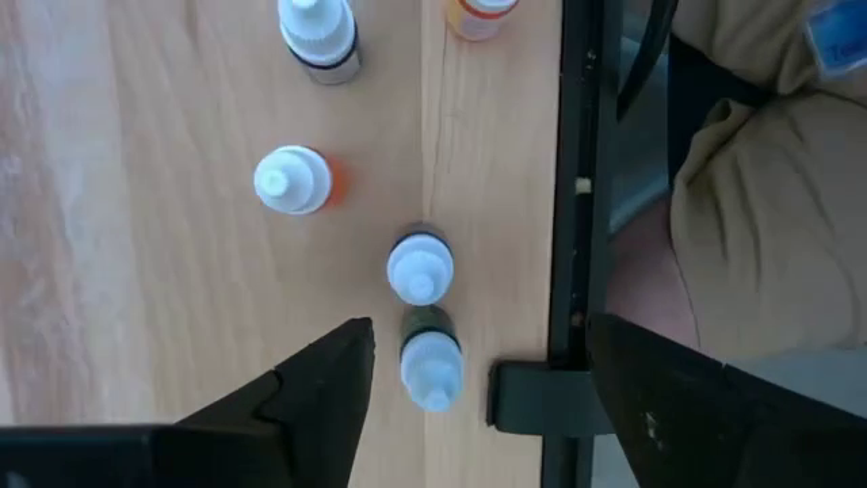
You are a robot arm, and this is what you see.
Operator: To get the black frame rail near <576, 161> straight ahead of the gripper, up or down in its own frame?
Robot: up
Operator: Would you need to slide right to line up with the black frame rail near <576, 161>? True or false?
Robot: true
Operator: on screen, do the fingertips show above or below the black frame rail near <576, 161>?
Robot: below
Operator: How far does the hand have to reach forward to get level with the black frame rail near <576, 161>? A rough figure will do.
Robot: 5 centimetres
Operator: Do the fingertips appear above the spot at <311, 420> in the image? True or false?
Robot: true
